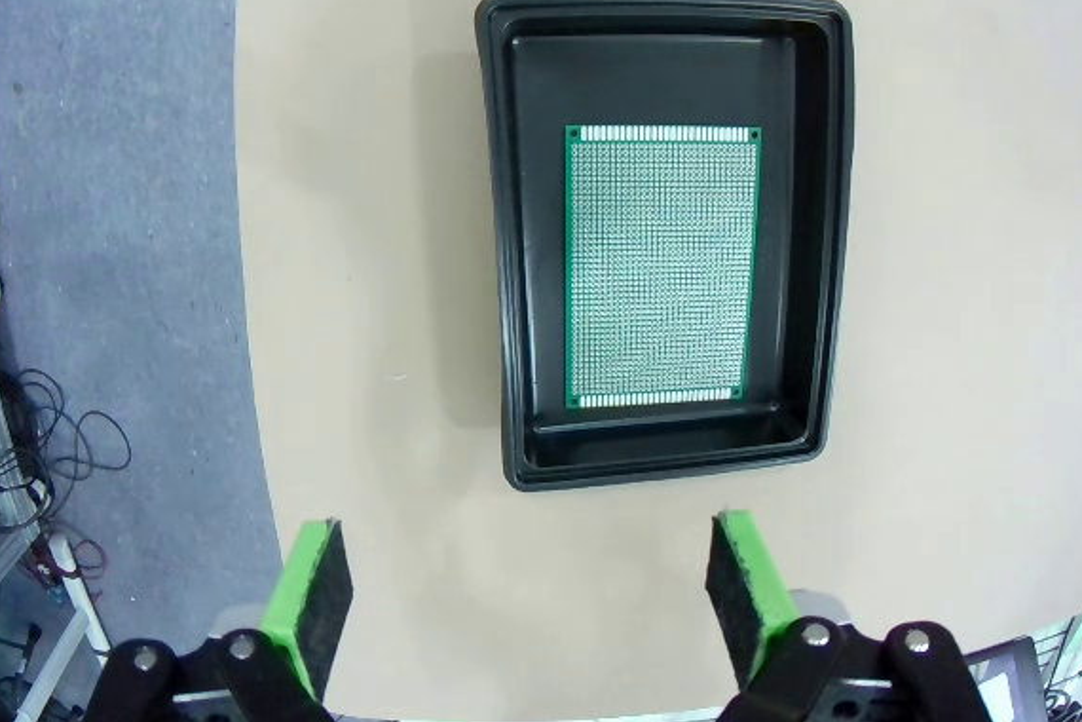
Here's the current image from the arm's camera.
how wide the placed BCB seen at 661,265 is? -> I'd say 8.0 cm.
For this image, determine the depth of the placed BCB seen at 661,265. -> That's 27.4 cm.
